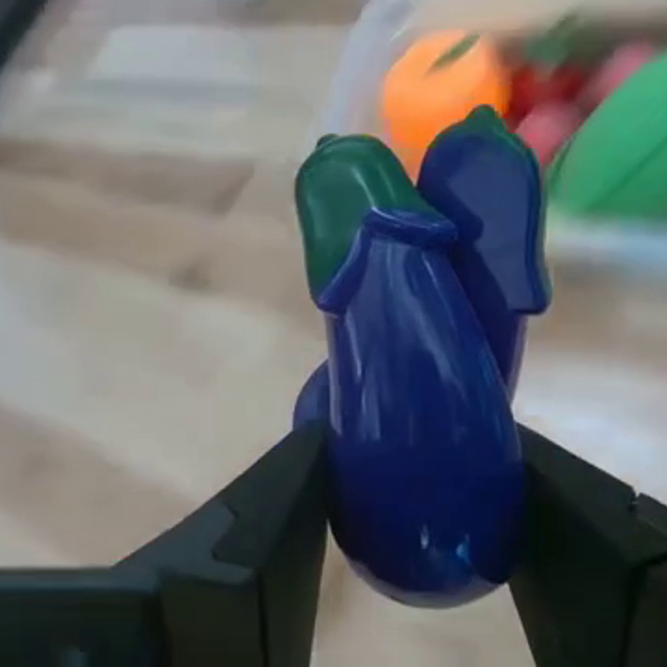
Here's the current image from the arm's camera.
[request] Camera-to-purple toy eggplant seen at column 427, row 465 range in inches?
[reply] ~3.3 inches
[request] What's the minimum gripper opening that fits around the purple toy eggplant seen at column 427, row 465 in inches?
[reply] ~1.0 inches
